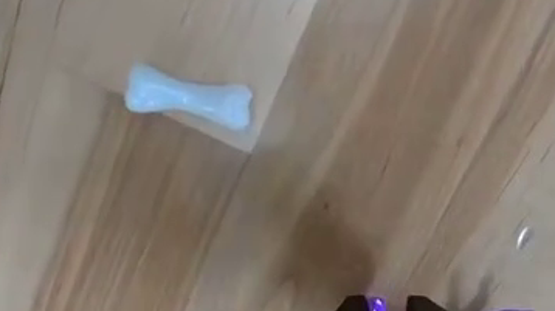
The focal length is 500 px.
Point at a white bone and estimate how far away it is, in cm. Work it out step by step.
Pixel: (158, 93)
Edges: (127, 85), (250, 108)
Span in the image = sqrt((250 - 127)^2 + (108 - 85)^2) = 125 px
Real span ≈ 2.6 cm
Depth = focal length * real span / span in the image = 500 * 2.6 / 125 = 10.4 cm
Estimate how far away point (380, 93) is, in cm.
10.7
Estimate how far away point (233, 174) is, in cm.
11.0
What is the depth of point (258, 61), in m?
0.104
